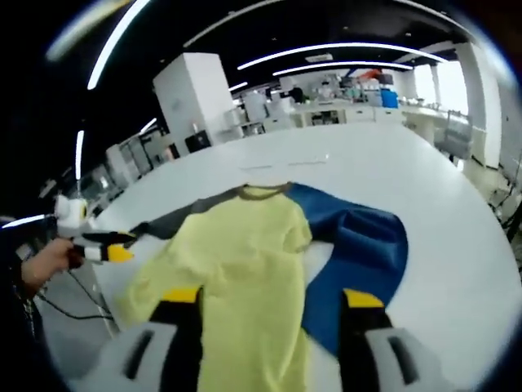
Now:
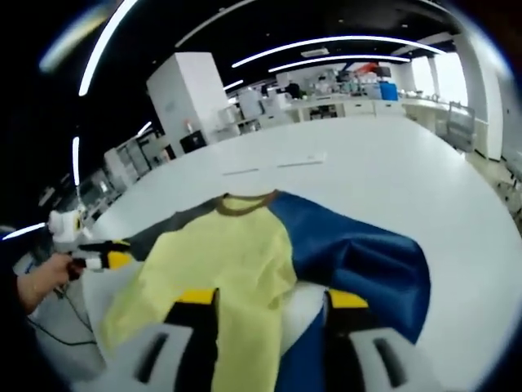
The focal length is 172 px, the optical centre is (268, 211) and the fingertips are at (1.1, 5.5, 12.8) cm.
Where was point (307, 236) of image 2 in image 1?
[320, 215]
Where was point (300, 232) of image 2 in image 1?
[314, 212]
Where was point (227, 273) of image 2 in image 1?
[249, 245]
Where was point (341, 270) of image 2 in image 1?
[345, 231]
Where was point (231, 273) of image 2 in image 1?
[253, 245]
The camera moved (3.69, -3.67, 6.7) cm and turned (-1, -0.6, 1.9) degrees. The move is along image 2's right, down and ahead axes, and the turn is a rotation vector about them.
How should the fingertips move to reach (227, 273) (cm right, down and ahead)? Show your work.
In image 1: (249, 245)
Lens distortion: too large to triangulate
Depth by eye ≈ 19.7 cm
Right of the camera ≈ -5.1 cm
Down from the camera ≈ 7.5 cm
Offset = (right, down, depth) - fingertips = (-5.1, 7.5, 19.7) - (1.1, 5.5, 12.8) = (-6.2, 2.0, 6.9) cm
If I closed now, would that point be between the fingertips? no
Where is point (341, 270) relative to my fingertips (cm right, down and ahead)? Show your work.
In image 1: (345, 231)
Lens distortion: too large to triangulate
Depth by eye ≈ 13.9 cm
Right of the camera ≈ 6.6 cm
Down from the camera ≈ 5.3 cm
Offset = (right, down, depth) - fingertips = (6.6, 5.3, 13.9) - (1.1, 5.5, 12.8) = (5.5, -0.2, 1.1) cm
If I closed now, would that point be between the fingertips? no
